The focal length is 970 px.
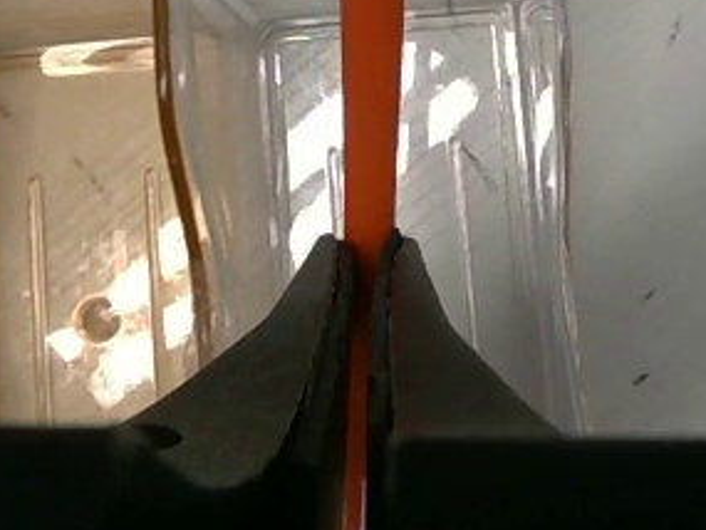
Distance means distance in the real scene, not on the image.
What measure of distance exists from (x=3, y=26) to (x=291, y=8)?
72 mm

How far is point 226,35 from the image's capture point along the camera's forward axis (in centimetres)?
25.1

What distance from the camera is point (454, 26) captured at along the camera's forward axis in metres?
0.252

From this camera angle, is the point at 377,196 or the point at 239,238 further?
the point at 239,238

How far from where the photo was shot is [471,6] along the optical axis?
9.85 inches

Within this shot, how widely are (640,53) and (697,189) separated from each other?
0.039 meters

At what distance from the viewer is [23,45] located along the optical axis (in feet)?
0.858

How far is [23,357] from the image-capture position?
26.8 centimetres

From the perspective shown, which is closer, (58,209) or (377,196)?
(377,196)

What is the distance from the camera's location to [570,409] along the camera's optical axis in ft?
0.837

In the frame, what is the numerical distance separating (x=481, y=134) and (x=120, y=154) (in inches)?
3.82

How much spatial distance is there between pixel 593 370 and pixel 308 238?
8.2cm

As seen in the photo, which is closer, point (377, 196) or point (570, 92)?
point (377, 196)

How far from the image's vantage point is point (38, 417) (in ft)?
0.880

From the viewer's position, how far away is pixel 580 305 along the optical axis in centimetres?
25.5

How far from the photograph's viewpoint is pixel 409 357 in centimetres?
9.8

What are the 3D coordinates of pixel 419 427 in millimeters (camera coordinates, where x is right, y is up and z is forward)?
(6, -13, 81)

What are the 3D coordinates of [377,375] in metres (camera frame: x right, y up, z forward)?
(0.002, -0.010, 0.095)

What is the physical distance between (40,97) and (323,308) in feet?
0.588

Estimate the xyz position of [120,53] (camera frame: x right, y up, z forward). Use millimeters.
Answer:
(-63, 57, 262)

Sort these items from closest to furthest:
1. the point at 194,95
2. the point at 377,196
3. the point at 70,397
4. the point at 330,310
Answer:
the point at 330,310 → the point at 377,196 → the point at 194,95 → the point at 70,397

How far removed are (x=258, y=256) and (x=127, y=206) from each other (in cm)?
3.8

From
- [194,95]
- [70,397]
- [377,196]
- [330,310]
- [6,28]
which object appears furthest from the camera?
[70,397]
